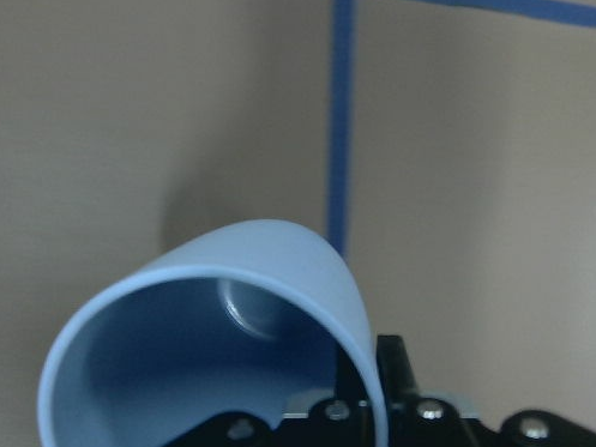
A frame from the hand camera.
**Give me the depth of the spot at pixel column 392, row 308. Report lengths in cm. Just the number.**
24.9

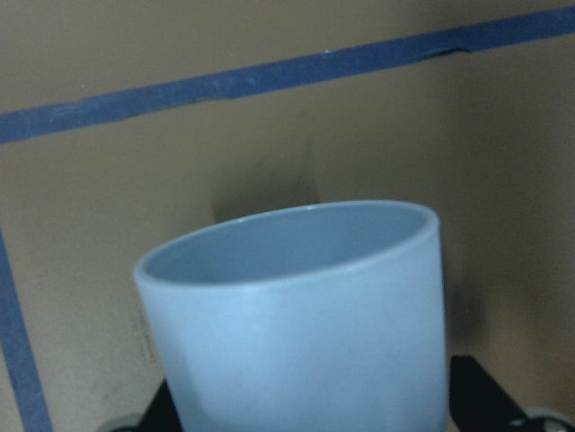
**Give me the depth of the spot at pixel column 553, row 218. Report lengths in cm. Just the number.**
16.9

